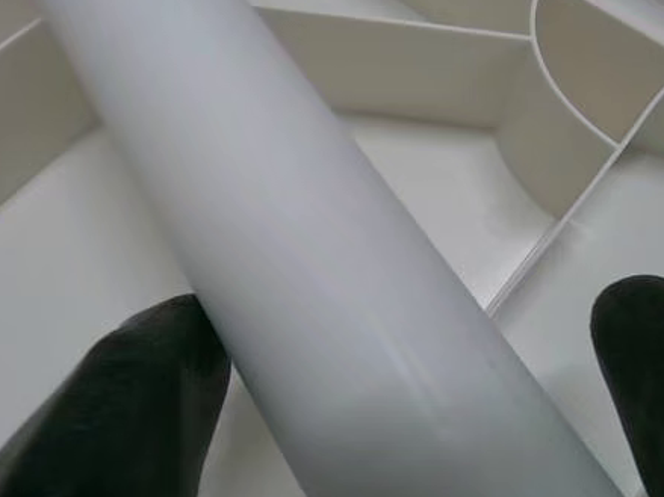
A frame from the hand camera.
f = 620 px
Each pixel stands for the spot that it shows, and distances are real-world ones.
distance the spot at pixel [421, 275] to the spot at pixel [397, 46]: 8 centimetres
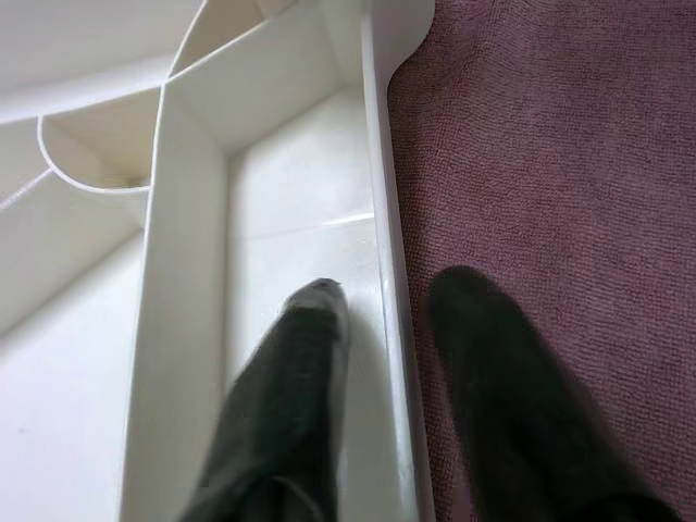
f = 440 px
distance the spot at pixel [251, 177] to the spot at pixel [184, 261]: 4 centimetres
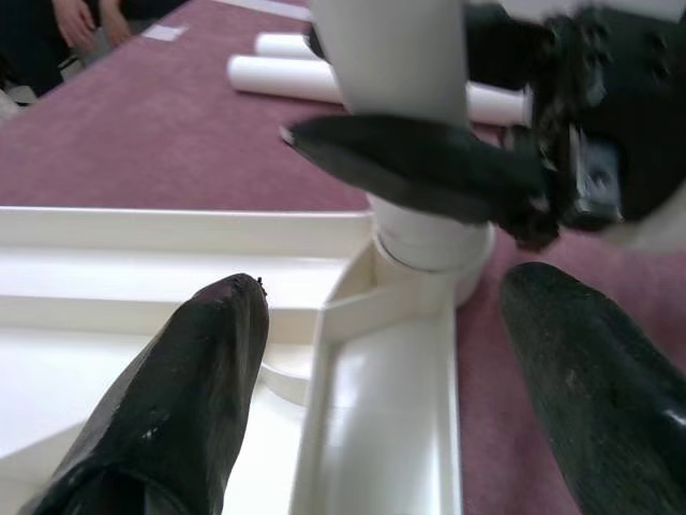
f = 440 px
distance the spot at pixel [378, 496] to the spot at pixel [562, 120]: 14 centimetres
